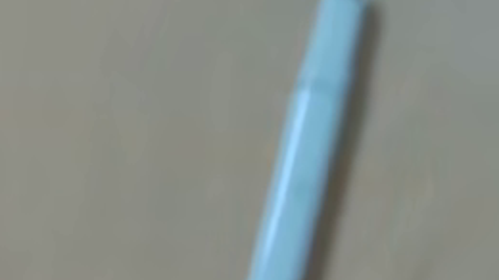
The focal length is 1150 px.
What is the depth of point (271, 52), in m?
0.348
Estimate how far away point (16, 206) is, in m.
0.339
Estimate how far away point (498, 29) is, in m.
0.350
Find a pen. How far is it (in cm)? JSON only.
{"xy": [327, 71], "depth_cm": 33.1}
